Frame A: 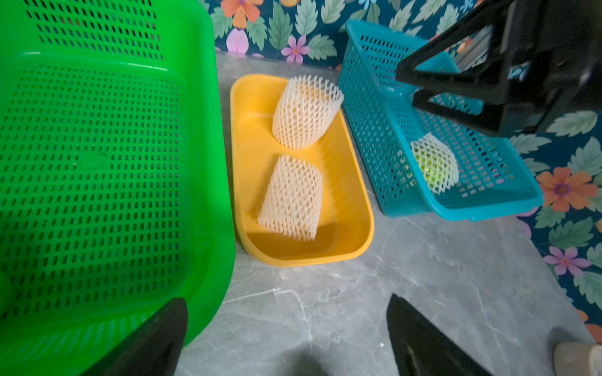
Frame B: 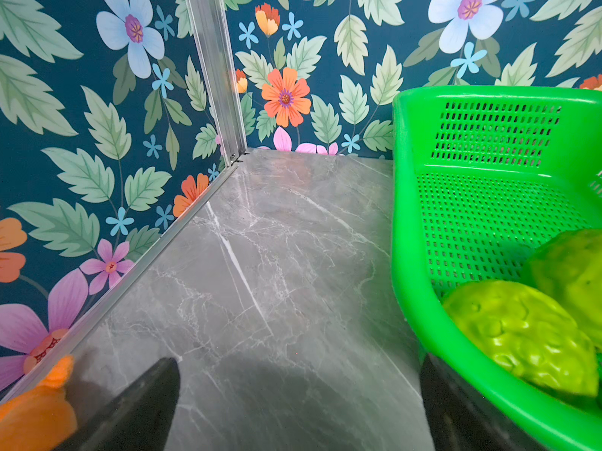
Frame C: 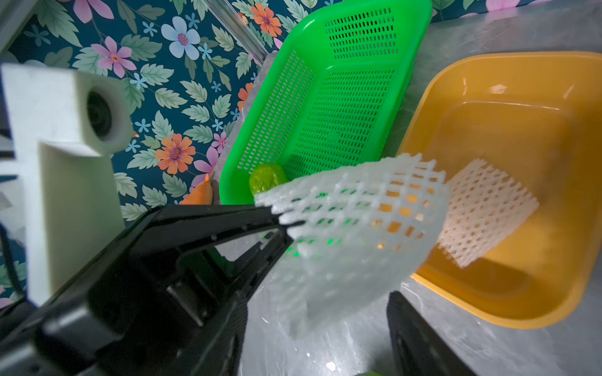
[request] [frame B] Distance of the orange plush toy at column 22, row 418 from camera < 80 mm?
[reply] No
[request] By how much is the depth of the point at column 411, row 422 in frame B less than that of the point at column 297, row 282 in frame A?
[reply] 105 mm
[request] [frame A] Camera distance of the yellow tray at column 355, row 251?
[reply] About 225 mm
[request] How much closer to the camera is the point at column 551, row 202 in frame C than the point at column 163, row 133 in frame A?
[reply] 61 mm
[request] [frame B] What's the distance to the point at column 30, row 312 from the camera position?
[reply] About 243 mm
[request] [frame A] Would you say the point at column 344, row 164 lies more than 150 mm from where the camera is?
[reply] Yes
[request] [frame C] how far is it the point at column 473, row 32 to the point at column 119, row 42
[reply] About 680 mm
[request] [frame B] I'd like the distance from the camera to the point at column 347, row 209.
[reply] About 321 mm
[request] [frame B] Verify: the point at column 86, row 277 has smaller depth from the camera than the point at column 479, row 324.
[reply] No
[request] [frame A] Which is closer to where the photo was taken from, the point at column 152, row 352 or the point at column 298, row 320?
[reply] The point at column 152, row 352
